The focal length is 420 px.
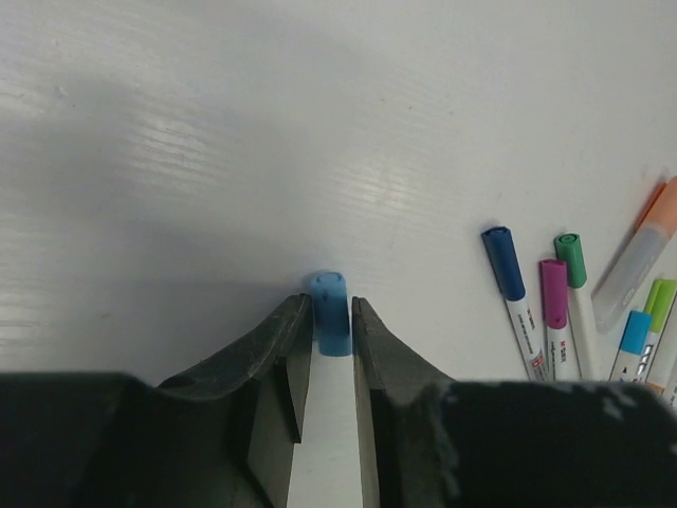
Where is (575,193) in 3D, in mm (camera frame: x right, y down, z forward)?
(129, -36, 228)

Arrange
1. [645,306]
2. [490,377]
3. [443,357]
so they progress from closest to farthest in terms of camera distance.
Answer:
1. [443,357]
2. [490,377]
3. [645,306]

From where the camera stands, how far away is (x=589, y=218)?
0.240 metres

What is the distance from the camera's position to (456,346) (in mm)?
203

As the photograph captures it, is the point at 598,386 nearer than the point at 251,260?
Yes

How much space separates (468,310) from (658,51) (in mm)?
196

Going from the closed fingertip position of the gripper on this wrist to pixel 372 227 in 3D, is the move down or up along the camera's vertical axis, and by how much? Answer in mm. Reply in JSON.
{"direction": "up", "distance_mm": 28}

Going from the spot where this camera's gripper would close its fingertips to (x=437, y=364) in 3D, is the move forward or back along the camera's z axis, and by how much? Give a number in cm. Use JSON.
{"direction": "forward", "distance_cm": 4.9}

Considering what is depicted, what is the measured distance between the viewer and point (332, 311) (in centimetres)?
14.7

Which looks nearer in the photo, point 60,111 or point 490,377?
point 60,111

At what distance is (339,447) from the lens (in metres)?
0.178

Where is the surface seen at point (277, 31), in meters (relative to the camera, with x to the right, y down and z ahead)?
(-0.020, -0.070, 0.127)

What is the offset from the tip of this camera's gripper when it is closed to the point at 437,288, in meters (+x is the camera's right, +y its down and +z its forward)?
(0.047, -0.002, 0.038)

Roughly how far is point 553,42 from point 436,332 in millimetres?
147

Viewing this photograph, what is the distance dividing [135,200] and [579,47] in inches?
8.41

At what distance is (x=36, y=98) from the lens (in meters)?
0.101

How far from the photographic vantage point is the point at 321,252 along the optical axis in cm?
15.2

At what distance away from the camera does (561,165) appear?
0.706 ft

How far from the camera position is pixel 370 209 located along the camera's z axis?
0.521 feet

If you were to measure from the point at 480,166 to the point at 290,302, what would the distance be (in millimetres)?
109

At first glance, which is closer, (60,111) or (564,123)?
(60,111)

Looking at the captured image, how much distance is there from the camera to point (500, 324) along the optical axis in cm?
21.7

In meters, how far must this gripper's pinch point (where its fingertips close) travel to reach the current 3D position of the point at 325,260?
0.016

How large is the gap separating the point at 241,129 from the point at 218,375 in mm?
80

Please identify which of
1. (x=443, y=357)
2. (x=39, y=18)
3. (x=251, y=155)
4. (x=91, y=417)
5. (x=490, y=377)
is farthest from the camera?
(x=490, y=377)

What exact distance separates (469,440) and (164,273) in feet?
0.373

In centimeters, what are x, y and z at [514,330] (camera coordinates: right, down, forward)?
(9.4, 4.0, 22.5)
